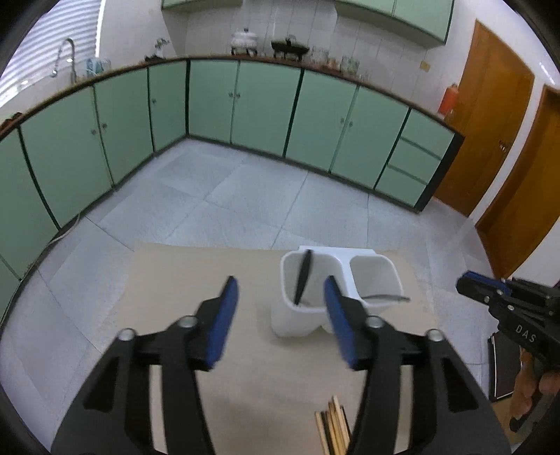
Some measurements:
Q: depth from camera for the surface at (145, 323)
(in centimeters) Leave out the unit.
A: 25.1
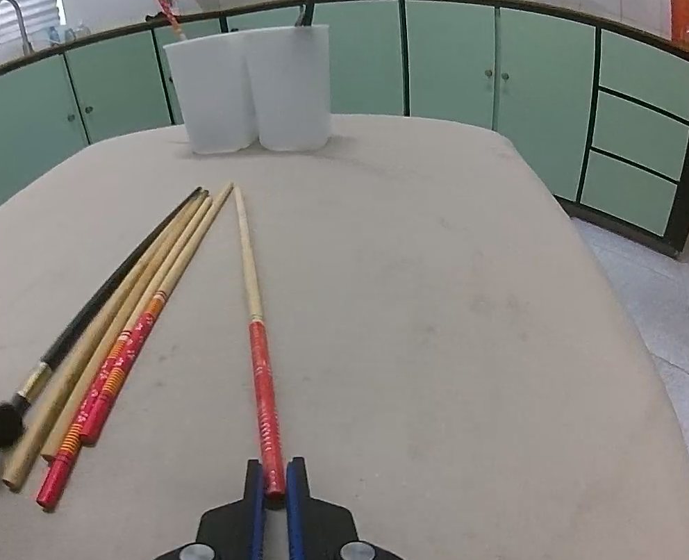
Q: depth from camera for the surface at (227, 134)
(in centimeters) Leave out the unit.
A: 39.6
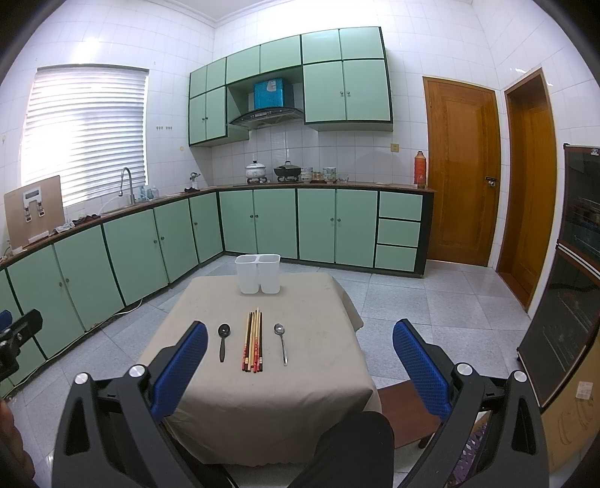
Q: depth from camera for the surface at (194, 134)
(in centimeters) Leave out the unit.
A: 233.8
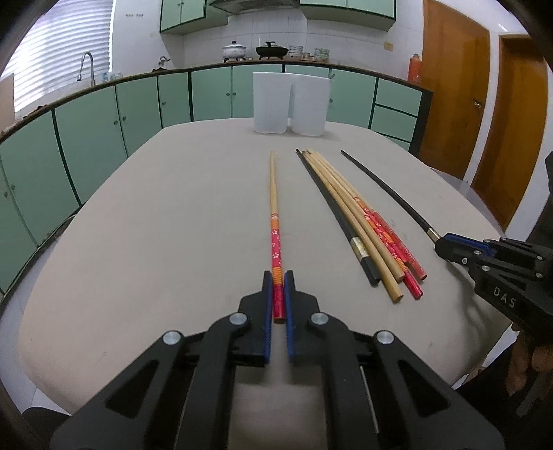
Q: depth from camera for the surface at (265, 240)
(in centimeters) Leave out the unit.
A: 15.8
